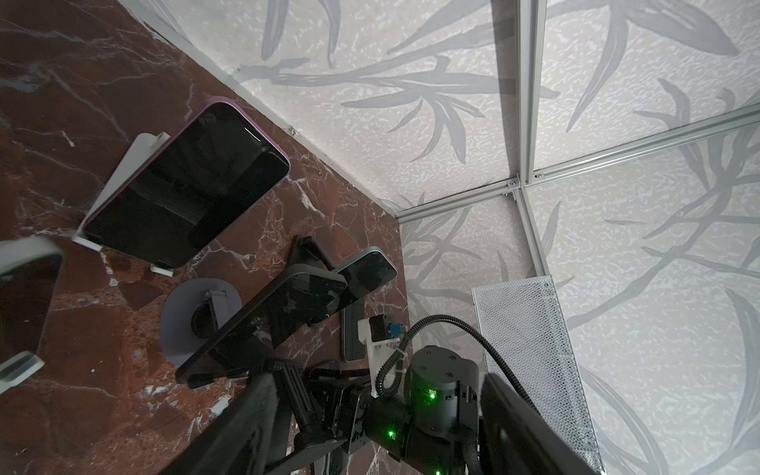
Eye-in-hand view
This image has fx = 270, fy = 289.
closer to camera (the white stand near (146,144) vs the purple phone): The purple phone
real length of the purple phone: 14.6 cm
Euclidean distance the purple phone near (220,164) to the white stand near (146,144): 12.2 cm
